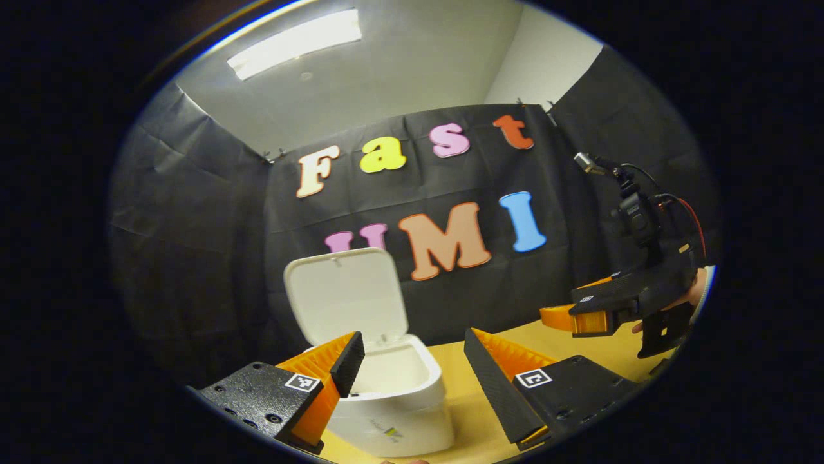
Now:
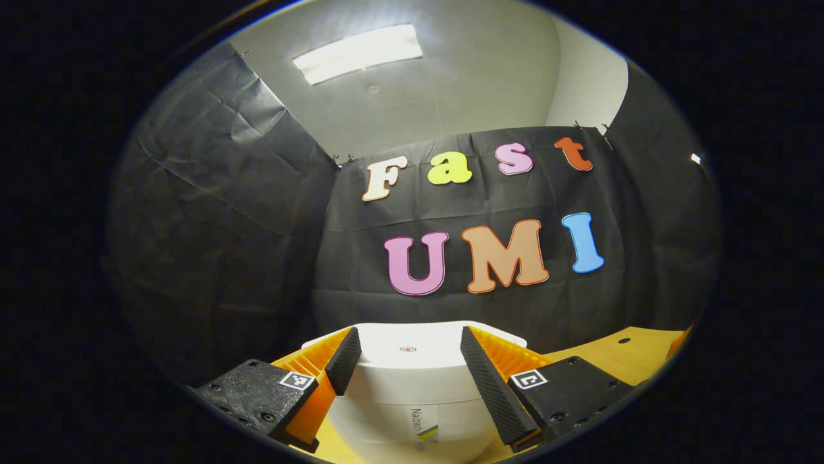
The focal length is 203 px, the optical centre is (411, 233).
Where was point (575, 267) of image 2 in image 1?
[517, 246]
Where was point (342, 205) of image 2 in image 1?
[279, 204]
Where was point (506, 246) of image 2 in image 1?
[444, 231]
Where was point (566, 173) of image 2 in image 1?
[505, 152]
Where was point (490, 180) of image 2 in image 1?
[424, 164]
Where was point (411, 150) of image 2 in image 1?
[343, 138]
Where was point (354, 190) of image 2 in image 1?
[288, 187]
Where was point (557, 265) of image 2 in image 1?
[497, 245]
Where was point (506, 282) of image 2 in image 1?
[448, 267]
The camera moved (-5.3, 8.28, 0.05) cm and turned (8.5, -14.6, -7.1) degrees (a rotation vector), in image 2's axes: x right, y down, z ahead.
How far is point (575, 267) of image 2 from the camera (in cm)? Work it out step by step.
Same point in image 1: (517, 246)
Lens distortion: too large to triangulate
Depth ≈ 61.4 cm
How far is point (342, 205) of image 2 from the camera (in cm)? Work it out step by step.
Same point in image 1: (279, 204)
Lens distortion: too large to triangulate
Depth ≈ 114.2 cm
